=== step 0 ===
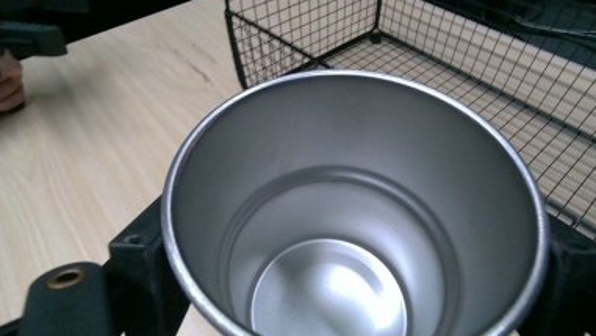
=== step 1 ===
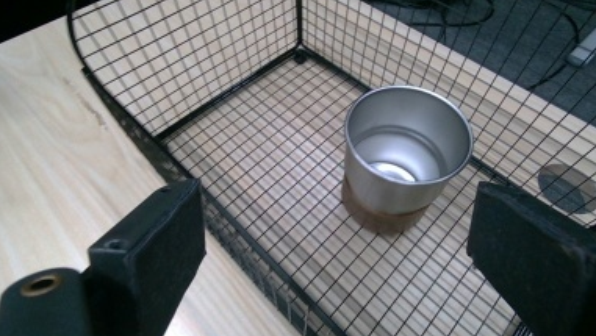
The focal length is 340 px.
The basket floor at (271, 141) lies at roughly 32 cm from the camera.
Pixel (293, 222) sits 28 cm from the camera.
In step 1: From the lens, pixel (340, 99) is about 34 cm away.
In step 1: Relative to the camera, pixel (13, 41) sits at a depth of 41 cm.
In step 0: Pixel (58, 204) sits 29 cm from the camera.
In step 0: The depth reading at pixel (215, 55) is 43 cm.
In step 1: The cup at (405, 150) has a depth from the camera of 27 cm.
